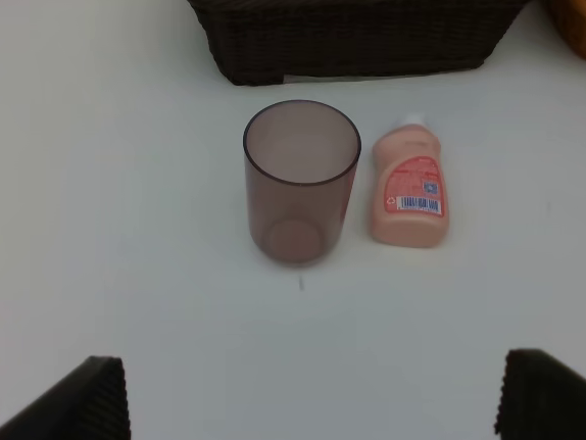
measured depth of pixel (x=454, y=290) ... 416 millimeters
point-to-point distance pixel (x=454, y=290)–pixel (x=365, y=125) ... 163 millimeters
Distance (pixel (x=146, y=328), pixel (x=235, y=429)) ... 86 millimeters
pixel (x=204, y=391) camera distance ... 365 millimeters
d(pixel (x=353, y=299), pixel (x=381, y=245)) ... 49 millimeters
depth reading for pixel (x=353, y=299) ... 408 millimeters
